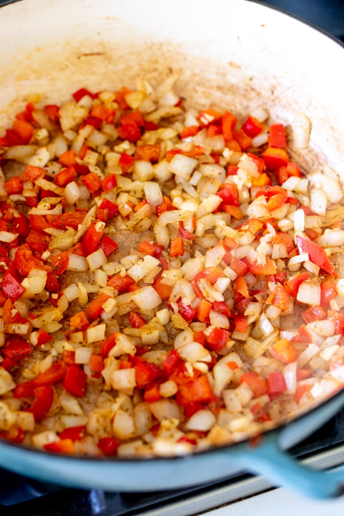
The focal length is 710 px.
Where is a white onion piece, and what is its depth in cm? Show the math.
Pixel: (300, 130)
Edge pixels: (300, 111), (302, 148)
Apparent span = √((302 − 300)² + (148 − 111)²) = 37 px
Physical span ≈ 2.0 cm
Distance from the camera = focal length × physical span / apparent span = 710 × 2.0 / 37 = 38.4 cm
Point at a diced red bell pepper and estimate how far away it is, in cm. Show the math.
Pixel: (315, 254)
Edge pixels: (296, 235), (337, 275)
Apparent span = √((337 − 296)² + (275 − 235)²) = 57 px
Physical span ≈ 2.9 cm
Distance from the camera = focal length × physical span / apparent span = 710 × 2.9 / 57 = 36.1 cm
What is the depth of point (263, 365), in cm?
33.4
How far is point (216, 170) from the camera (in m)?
0.40
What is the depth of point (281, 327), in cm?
35.1
